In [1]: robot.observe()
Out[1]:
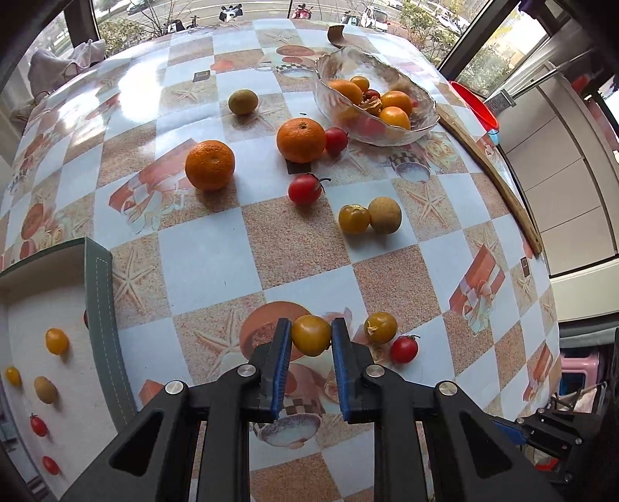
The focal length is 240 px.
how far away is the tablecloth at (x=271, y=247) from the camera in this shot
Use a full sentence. From where the picture was taken, the tablecloth at (x=271, y=247) is about 16.1cm away.
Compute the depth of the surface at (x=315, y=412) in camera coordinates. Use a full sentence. The surface at (x=315, y=412) appears at a camera distance of 14.1cm.
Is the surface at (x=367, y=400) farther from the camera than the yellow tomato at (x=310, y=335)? No.
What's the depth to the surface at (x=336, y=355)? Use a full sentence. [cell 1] The estimated depth of the surface at (x=336, y=355) from the camera is 9.3cm.
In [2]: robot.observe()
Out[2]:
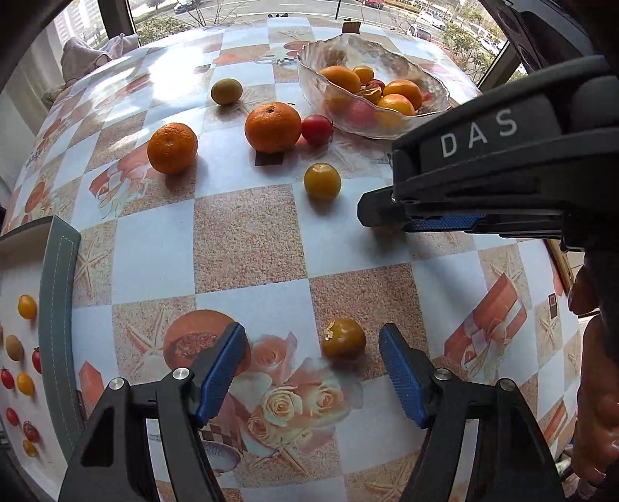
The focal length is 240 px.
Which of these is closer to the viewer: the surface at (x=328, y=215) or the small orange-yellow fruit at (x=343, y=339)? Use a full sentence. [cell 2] The nearer to the camera, of the surface at (x=328, y=215) and the small orange-yellow fruit at (x=343, y=339), is the small orange-yellow fruit at (x=343, y=339).
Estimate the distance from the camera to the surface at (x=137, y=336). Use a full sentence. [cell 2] Relative to the camera, the surface at (x=137, y=336) sits at a depth of 11.1cm.
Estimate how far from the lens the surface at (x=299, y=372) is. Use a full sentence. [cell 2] The camera's distance to the surface at (x=299, y=372) comes out to 11.8cm.
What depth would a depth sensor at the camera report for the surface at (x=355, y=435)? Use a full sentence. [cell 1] The camera's distance to the surface at (x=355, y=435) comes out to 14.1cm.
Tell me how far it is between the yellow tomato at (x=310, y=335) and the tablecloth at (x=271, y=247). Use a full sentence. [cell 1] The vector from the yellow tomato at (x=310, y=335) to the tablecloth at (x=271, y=247) has a length of 7.3cm.
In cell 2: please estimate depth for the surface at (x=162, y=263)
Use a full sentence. The image puts the surface at (x=162, y=263) at a depth of 12.5cm.
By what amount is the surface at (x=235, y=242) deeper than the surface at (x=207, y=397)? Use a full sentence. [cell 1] Depth-wise, the surface at (x=235, y=242) exceeds the surface at (x=207, y=397) by 9.0cm.
